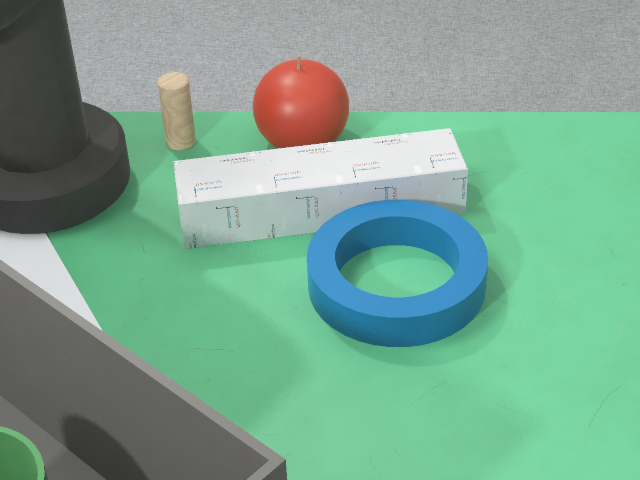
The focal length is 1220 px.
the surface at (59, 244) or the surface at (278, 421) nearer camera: The surface at (278, 421)
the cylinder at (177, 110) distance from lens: 86 centimeters
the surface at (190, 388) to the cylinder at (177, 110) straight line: 24 centimeters
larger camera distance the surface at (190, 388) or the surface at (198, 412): The surface at (190, 388)
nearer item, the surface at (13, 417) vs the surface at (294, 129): The surface at (13, 417)
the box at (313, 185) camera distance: 78 centimeters
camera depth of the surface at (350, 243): 77 centimeters
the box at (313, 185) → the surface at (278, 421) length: 17 centimeters
